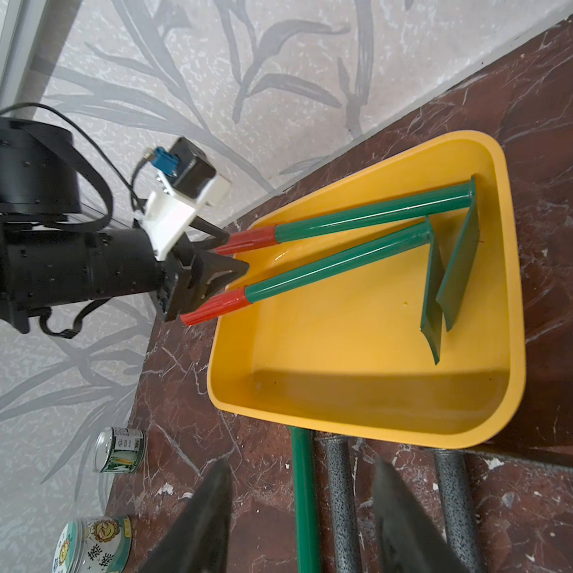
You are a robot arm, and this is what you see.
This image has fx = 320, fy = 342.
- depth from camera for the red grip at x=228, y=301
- about 41.8 centimeters
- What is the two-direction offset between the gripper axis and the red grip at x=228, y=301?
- left 9.5 centimeters, down 11.3 centimeters
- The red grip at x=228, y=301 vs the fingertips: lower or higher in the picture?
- higher
